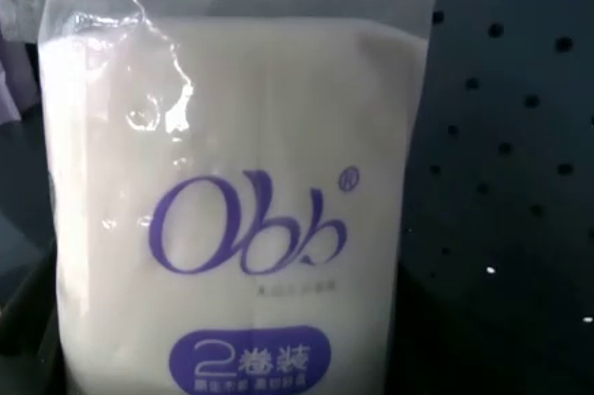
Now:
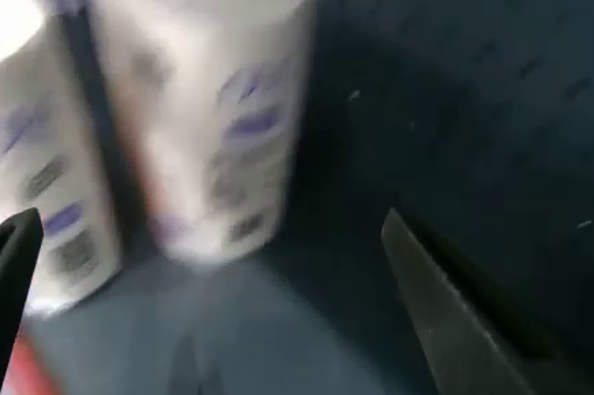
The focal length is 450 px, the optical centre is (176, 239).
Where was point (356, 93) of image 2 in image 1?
hidden
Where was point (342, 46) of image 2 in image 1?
hidden
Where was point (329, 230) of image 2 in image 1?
hidden
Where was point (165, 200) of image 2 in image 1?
hidden
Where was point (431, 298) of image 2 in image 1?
on the gripper
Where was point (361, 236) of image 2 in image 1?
hidden
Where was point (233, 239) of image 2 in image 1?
out of view
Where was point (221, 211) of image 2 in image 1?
out of view
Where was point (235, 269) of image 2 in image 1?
out of view
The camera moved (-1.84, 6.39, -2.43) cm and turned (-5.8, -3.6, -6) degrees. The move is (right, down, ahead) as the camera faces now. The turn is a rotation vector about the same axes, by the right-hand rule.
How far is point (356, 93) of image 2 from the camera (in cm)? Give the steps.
Match in image 1: hidden, so can't triangulate
Depth: about 36.4 cm
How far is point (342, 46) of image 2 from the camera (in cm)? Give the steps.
Match in image 1: hidden, so can't triangulate
Depth: about 36.5 cm
